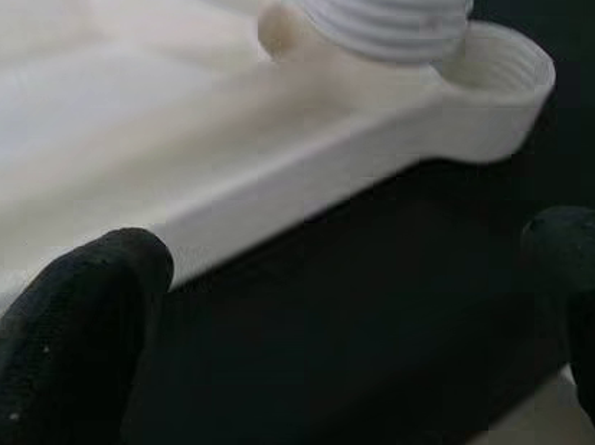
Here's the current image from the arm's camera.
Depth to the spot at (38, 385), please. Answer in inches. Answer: About 2.6 in.
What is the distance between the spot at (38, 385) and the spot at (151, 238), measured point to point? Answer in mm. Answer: About 38 mm.
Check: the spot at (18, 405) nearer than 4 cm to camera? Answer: No.
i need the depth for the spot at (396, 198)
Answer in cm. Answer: About 21.6 cm.
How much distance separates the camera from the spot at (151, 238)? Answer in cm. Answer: About 10.0 cm.
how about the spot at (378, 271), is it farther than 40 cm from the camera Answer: No.
